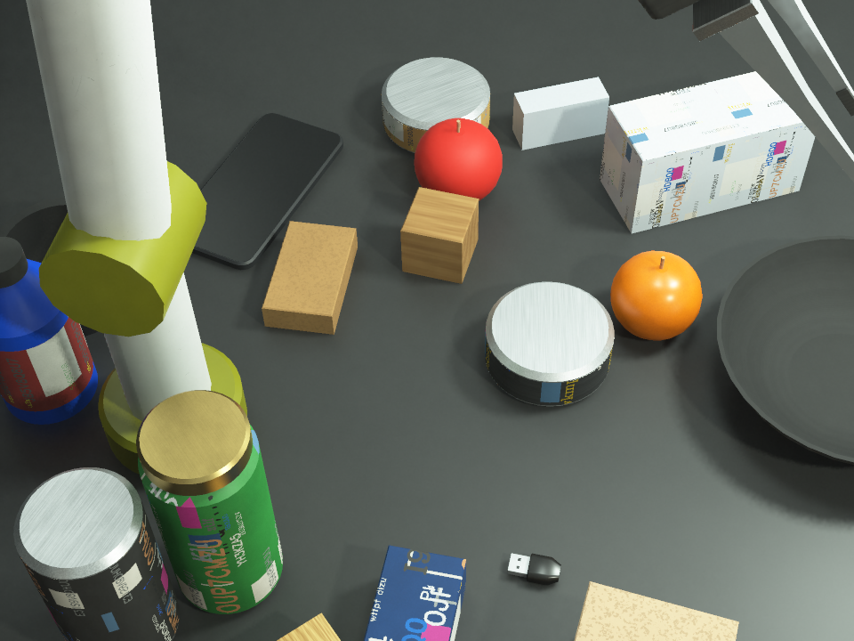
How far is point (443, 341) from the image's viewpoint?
34.59 inches

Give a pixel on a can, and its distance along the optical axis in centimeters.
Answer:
(548,344), 83.1 centimeters

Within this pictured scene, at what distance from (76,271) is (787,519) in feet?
1.471

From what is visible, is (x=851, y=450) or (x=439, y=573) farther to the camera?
(x=851, y=450)

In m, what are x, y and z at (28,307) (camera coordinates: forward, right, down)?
(0.769, -0.241, -0.008)

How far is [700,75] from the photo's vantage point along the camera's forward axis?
1051 mm

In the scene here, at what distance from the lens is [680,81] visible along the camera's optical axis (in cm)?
104.6

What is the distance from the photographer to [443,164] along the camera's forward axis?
3.008ft

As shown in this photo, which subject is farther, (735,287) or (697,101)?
(697,101)

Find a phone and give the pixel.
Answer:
[262,188]

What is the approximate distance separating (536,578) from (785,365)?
236 mm

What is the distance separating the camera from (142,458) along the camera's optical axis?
2.127ft

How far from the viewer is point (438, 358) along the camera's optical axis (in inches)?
34.23

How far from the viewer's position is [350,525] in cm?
78.8

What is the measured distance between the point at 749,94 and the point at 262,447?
0.430 m

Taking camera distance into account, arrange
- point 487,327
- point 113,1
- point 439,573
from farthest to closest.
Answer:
point 487,327, point 439,573, point 113,1

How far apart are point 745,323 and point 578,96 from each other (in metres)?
0.235

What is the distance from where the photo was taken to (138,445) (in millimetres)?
654

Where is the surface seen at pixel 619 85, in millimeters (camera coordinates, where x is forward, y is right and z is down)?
(1044, 158, -193)
